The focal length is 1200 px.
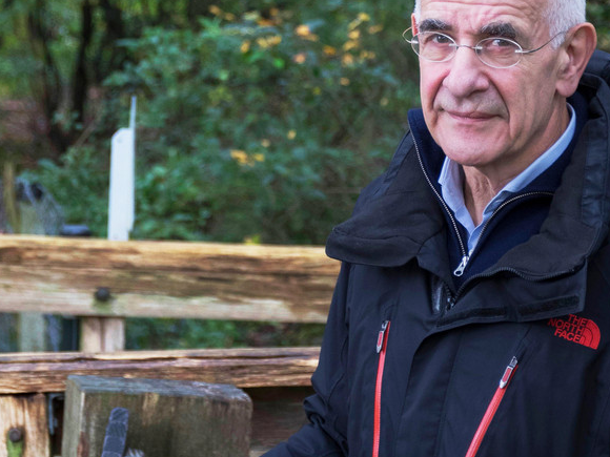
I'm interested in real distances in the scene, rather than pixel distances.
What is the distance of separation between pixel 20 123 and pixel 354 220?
17291 mm

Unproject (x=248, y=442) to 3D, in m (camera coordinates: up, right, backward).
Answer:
(-0.47, -0.12, -2.59)

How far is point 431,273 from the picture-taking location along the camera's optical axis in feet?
6.62

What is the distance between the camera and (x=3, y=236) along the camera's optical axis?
161 inches

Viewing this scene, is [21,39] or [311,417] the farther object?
[21,39]

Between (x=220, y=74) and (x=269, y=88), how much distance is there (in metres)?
0.47

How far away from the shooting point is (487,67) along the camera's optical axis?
79.3 inches

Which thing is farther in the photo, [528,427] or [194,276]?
[194,276]

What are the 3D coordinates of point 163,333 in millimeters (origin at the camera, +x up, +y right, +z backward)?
(-541, -726, -6172)

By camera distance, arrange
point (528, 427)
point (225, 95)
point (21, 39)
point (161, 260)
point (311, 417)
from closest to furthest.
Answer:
point (528, 427), point (311, 417), point (161, 260), point (225, 95), point (21, 39)

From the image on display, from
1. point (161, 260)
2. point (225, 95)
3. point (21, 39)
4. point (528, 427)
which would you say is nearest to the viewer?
point (528, 427)

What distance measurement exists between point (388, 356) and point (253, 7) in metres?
8.35

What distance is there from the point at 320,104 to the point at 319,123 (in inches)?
5.2

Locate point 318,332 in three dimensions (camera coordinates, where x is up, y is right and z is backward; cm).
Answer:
(-54, 7, -621)

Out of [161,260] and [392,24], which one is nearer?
[161,260]

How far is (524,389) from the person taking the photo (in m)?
1.82

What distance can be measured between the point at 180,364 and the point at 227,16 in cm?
696

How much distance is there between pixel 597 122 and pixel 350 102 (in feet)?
18.6

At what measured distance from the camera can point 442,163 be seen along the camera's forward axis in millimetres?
2233

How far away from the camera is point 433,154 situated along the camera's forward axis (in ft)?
7.33

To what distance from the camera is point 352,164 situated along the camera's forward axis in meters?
7.12

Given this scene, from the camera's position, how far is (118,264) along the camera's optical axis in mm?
3902

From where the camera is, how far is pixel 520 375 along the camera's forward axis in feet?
6.01
